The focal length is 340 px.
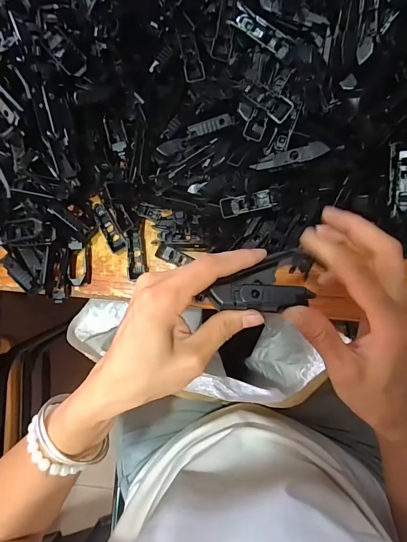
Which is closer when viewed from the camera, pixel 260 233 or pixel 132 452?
pixel 260 233

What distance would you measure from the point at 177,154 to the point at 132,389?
229 mm

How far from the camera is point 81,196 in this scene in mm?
391

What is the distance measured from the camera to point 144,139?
34.0 cm

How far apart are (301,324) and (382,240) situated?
0.074 m

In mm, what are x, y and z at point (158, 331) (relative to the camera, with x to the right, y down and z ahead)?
(-26, 35, 199)

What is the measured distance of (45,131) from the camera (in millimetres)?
327

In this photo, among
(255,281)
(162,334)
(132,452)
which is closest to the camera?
(162,334)

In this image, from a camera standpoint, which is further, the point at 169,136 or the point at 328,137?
the point at 169,136

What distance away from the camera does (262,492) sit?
0.247 meters

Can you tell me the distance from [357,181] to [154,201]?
201 millimetres

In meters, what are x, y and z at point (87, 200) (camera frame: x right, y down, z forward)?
(-0.132, -0.080, 0.391)

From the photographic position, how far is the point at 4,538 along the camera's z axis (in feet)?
0.817

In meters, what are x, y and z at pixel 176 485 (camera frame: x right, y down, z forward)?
(-0.022, 0.175, 0.281)

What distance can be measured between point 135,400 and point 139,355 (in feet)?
0.109

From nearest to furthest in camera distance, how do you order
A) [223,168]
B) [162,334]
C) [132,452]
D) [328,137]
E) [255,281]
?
[162,334] → [255,281] → [328,137] → [223,168] → [132,452]

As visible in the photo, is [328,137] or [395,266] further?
[328,137]

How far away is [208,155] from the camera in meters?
0.339

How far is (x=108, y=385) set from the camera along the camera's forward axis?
8.53 inches

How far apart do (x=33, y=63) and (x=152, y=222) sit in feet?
0.594

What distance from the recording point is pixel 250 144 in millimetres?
325

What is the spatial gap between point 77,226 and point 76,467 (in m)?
0.219

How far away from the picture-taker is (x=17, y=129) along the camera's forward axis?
320 millimetres
